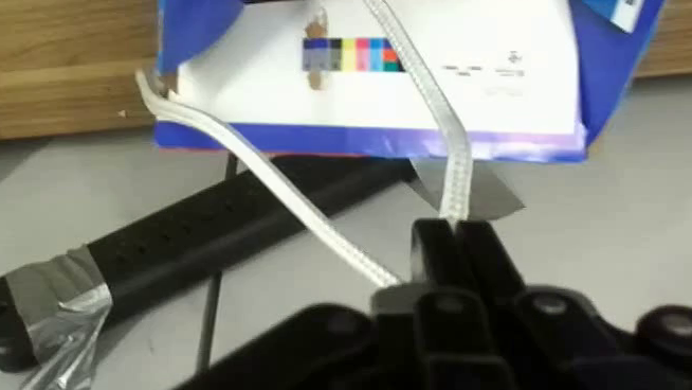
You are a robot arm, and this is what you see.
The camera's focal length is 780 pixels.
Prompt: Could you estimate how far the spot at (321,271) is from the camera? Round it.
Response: Approximately 0.46 m

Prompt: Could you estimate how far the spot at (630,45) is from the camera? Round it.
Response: Approximately 0.26 m

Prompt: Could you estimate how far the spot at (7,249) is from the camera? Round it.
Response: Approximately 0.49 m

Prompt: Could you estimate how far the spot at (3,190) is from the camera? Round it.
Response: Approximately 0.54 m

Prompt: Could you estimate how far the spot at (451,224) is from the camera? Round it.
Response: Approximately 0.16 m

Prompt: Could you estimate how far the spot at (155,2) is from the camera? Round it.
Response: Approximately 0.49 m

